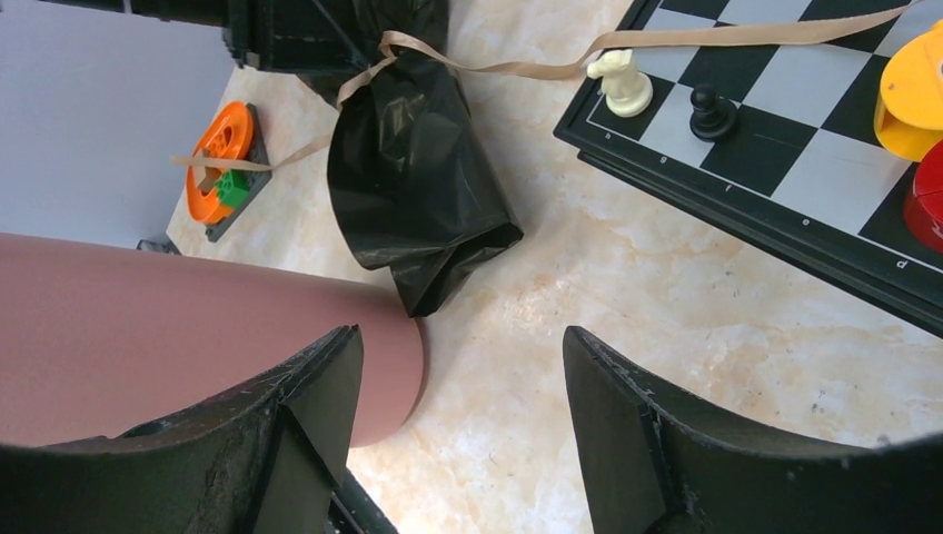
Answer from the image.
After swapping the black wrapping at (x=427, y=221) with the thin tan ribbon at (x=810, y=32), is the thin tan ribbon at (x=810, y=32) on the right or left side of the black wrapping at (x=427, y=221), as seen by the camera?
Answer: Left.
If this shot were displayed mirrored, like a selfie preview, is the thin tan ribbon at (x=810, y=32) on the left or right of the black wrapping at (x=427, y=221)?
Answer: Left.
